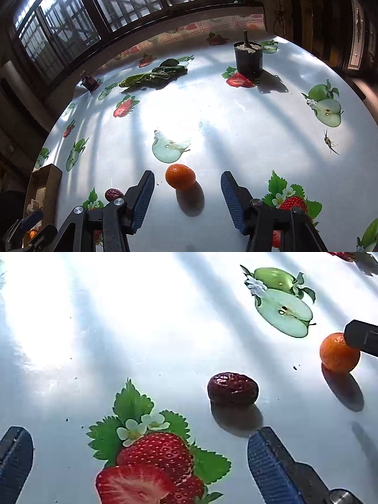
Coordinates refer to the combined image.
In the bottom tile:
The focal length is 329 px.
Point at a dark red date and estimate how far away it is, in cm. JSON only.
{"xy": [232, 390], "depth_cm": 18.8}
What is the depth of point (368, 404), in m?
0.211
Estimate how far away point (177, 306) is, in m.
0.252
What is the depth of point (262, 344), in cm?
23.7
